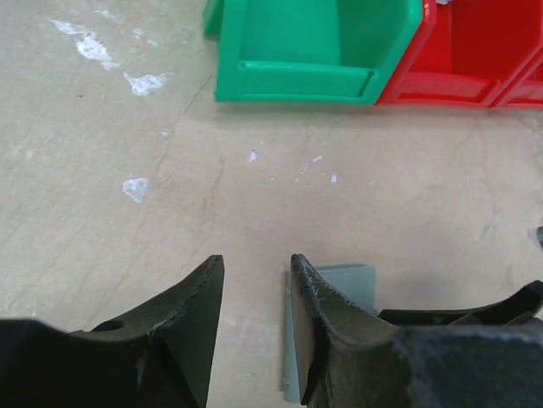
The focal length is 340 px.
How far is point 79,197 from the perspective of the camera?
0.21 m

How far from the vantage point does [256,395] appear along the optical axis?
0.857ft

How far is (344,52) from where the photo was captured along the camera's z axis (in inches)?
10.37

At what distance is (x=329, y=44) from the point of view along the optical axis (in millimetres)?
265

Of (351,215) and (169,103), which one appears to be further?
(351,215)

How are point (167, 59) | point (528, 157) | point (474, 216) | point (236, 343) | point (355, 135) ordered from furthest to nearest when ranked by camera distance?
point (528, 157)
point (474, 216)
point (355, 135)
point (236, 343)
point (167, 59)

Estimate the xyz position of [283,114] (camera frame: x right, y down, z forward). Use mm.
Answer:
(10, -69, 257)

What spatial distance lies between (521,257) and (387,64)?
28.5cm

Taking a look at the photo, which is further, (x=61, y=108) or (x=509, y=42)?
(x=509, y=42)

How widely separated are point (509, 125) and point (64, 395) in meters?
0.42

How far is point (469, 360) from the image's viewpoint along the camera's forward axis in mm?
31

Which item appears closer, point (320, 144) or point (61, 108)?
point (61, 108)

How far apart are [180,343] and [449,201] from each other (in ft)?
1.03

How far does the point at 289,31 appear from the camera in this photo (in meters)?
0.25

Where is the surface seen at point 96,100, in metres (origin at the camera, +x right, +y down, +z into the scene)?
(-0.112, -0.066, 0.213)

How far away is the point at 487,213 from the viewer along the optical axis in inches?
13.37

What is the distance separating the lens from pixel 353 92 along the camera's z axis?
23.7 cm

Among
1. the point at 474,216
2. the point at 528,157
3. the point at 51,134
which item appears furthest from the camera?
the point at 528,157

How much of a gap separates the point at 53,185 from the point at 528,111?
0.45 metres

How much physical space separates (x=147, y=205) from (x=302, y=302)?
0.16 m

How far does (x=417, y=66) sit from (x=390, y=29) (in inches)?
3.70

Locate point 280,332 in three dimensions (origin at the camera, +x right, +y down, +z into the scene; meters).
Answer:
(0.007, 0.102, 0.265)

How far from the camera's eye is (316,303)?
8.9cm
